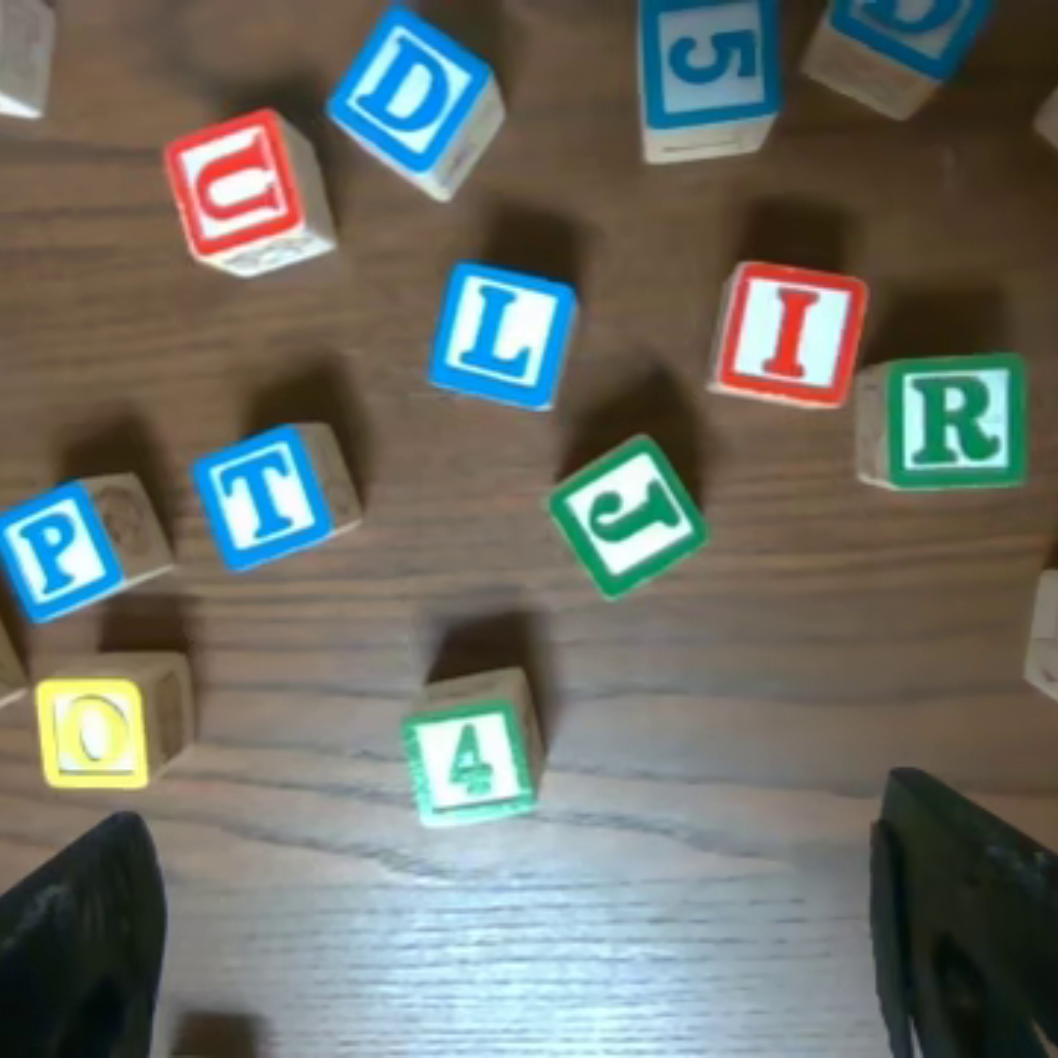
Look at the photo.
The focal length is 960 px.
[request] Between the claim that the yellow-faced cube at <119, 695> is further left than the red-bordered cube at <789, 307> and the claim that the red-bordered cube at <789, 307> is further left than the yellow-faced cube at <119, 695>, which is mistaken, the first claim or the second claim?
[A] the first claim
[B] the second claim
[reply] [B] the second claim
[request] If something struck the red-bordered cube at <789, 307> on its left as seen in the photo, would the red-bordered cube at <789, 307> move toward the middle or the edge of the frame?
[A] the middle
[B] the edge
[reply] [B] the edge
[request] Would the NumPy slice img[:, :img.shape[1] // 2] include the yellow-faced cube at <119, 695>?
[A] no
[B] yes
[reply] [B] yes
